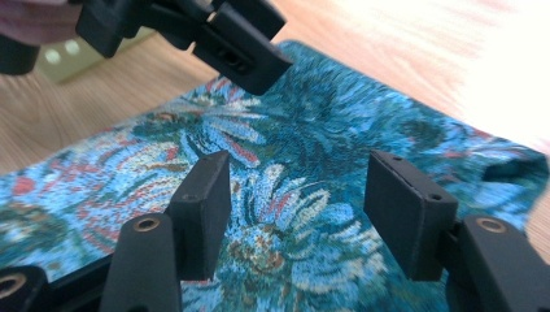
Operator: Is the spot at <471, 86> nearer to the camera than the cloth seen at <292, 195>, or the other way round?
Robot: the cloth seen at <292, 195>
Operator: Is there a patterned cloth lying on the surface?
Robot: Yes, there is.
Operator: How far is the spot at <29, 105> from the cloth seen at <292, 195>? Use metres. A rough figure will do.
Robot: 0.22 m
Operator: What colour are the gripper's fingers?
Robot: The gripper's fingers are black.
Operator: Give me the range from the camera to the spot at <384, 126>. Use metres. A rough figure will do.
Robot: 0.17 m
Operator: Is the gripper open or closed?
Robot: It is open.
